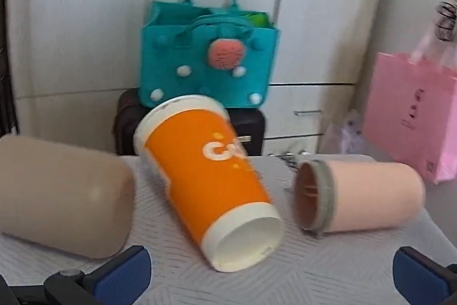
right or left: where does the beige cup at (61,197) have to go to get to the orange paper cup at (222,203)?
right
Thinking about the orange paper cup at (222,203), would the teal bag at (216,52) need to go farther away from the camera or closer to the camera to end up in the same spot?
closer
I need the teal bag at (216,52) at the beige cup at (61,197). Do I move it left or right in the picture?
left
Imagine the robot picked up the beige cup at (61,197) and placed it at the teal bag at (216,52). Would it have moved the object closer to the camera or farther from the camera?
farther
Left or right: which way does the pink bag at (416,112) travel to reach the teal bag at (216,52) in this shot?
left
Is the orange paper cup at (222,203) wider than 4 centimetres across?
yes
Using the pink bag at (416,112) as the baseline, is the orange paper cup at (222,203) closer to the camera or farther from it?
closer
